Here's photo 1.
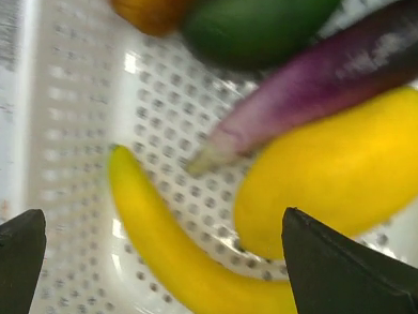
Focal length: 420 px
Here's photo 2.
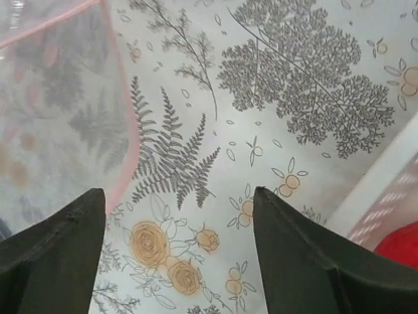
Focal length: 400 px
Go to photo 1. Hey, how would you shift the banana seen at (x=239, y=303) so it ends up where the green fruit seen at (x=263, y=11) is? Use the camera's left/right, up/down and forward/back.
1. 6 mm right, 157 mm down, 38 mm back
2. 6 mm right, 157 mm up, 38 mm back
2. 6 mm right, 157 mm up, 38 mm back

